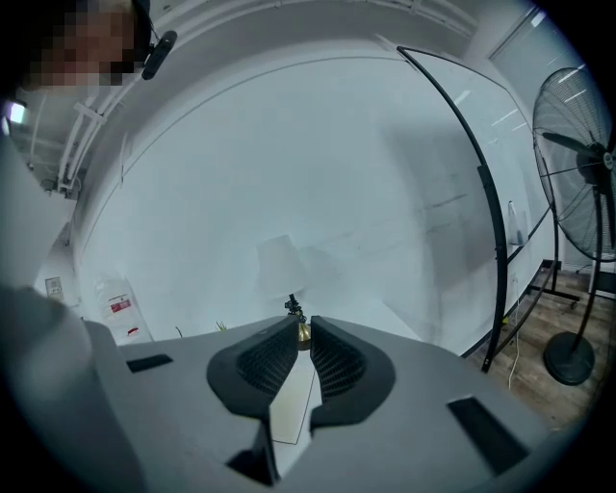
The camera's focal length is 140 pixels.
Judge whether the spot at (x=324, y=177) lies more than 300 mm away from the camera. yes
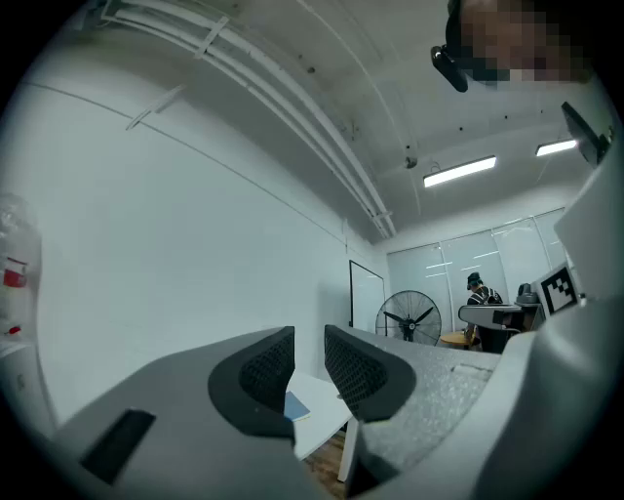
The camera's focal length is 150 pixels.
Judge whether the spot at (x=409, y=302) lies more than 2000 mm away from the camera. no
